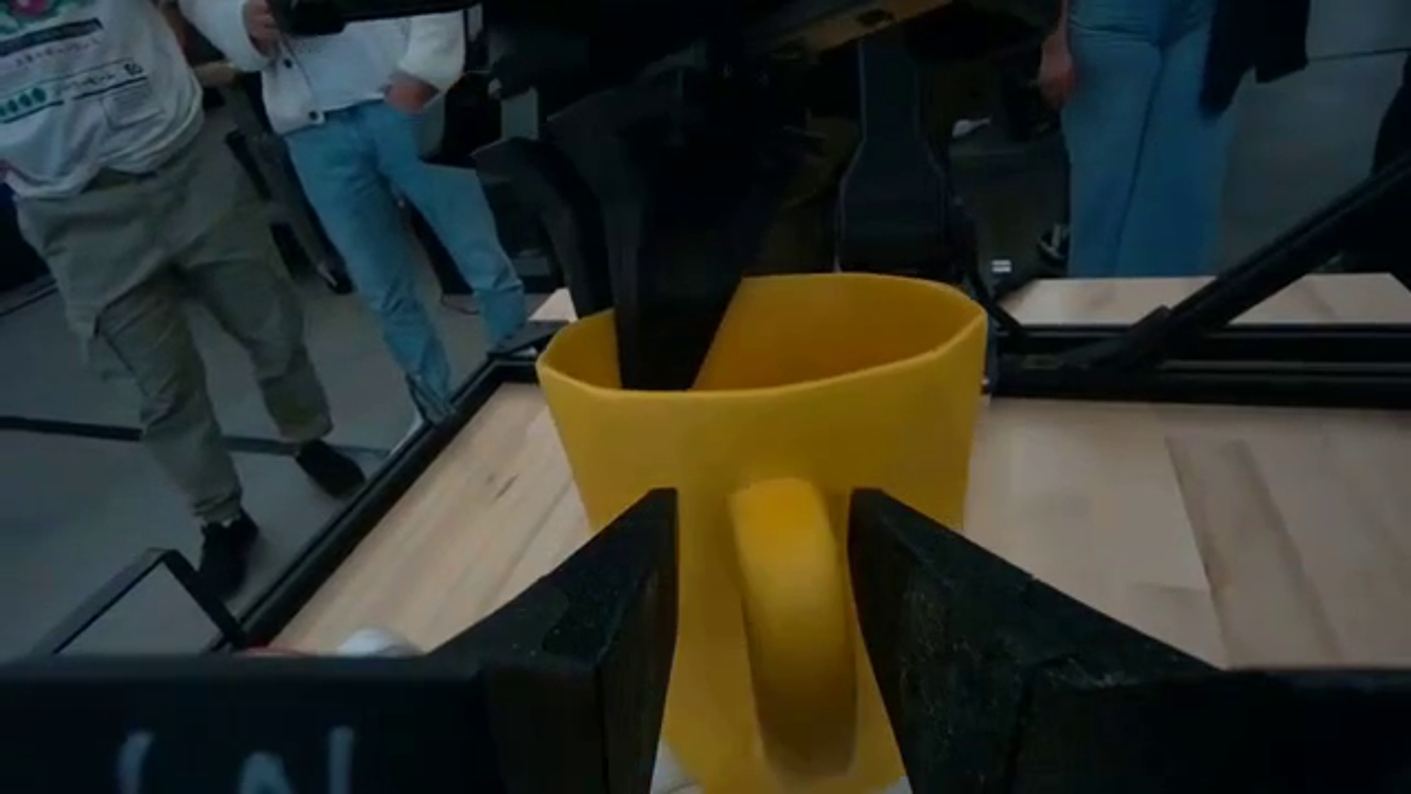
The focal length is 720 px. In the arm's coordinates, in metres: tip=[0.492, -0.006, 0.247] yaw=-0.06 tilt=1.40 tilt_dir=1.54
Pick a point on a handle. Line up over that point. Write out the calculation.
Handle: pixel (785, 541)
Spot straight below the gripper: (777, 527)
Offset right in the image ~ 0.001 m
Offset up in the image ~ -0.004 m
Image right, in the arm's axes = (cos(yaw), sin(yaw)) = (cos(-0.06), sin(-0.06)) = (0.998, -0.060)
Image up, in the arm's axes = (-sin(yaw), cos(yaw)) = (0.060, 0.998)
Move = offset right * image right + offset up * image up = 0.001 * (0.998, -0.060) + (-0.004) * (0.060, 0.998) = (0.001, -0.004) m
Goal = tip + move = (0.492, -0.006) + (0.001, -0.004) = (0.493, -0.010) m
Distance to move = sqrt(0.001**2 + (-0.004)**2) = 0.004 m
Lined up before the move (within 0.02 m)? 0.004 < 0.02, so yes
